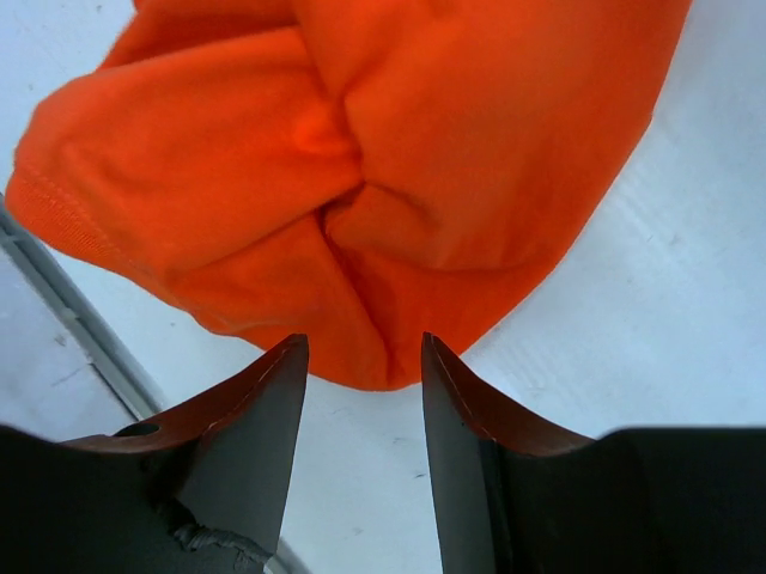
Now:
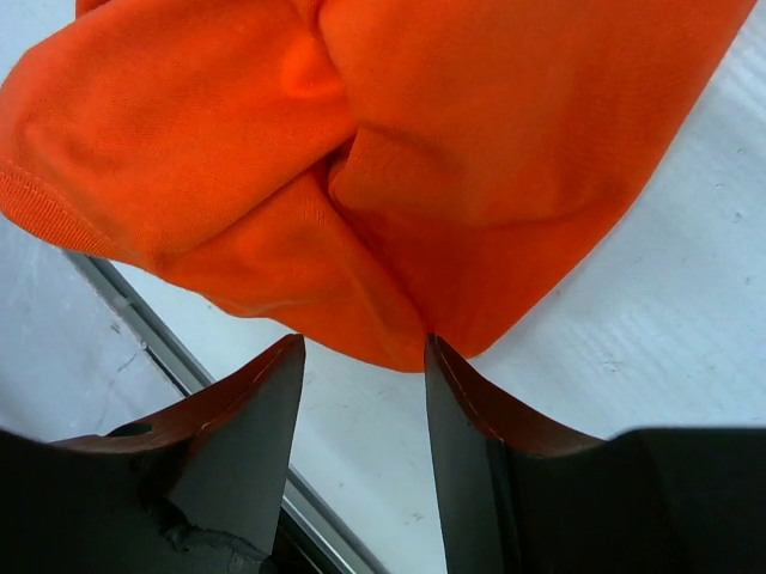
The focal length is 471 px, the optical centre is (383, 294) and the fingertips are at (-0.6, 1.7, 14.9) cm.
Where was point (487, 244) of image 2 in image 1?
[445, 286]
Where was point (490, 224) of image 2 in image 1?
[451, 269]
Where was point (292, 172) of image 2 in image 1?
[300, 212]
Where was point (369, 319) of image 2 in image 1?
[341, 343]
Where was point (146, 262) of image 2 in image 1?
[155, 274]
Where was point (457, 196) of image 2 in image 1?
[433, 245]
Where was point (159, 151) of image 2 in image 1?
[186, 181]
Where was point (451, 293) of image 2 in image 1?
[411, 325]
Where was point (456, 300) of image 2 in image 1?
[415, 331]
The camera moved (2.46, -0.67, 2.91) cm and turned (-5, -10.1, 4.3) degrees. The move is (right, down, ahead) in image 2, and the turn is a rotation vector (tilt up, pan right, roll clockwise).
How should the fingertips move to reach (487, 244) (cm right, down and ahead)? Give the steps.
Match in image 1: (445, 286)
Lens distortion: small
Without the rotation = (445, 286) rotated by (5, 10.1, -4.3) degrees = (531, 235)
Shift in x = 531 - 487 = 44 px
Pixels from centre = 531 - 383 = 148 px
Depth = (focal length × move right - pixels from centre × move ahead) / shift = (471 × 2.46 - 148 × 2.91) / 44 = (1158.66 - 430.68) / 44 = 727.98 / 44 = 16.5 cm
Right of the camera = (x - centre x) × depth / focal length = (487 - 383) × 16.5 / 471 = 3.6 cm
Down from the camera = (y - centre y) × depth / focal length = (244 - 294) × 16.5 / 471 = -1.8 cm
From the fingertips = (right, down, depth) - fingertips = (3.6, -1.8, 16.5) - (-0.6, 1.7, 14.9) = (4.2, -3.5, 1.6) cm
Would closing now pinch that exact spot? no
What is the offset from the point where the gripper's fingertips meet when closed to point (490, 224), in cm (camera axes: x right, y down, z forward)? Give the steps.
Match in image 1: (451, 269)
Lens distortion: small
Without the rotation = (451, 269) rotated by (5, 10.1, -4.3) degrees = (536, 217)
Shift in x = 536 - 490 = 46 px
Pixels from centre = 536 - 383 = 153 px
Depth = (focal length × move right - pixels from centre × move ahead) / shift = (471 × 2.46 - 153 × 2.91) / 46 = (1158.66 - 445.23) / 46 = 713.43 / 46 = 15.5 cm
Right of the camera = (x - centre x) × depth / focal length = (490 - 383) × 15.5 / 471 = 3.5 cm
Down from the camera = (y - centre y) × depth / focal length = (224 - 294) × 15.5 / 471 = -2.3 cm
From the fingertips = (right, down, depth) - fingertips = (3.5, -2.3, 15.5) - (-0.6, 1.7, 14.9) = (4.1, -4.0, 0.6) cm
Would closing now pinch that exact spot? no
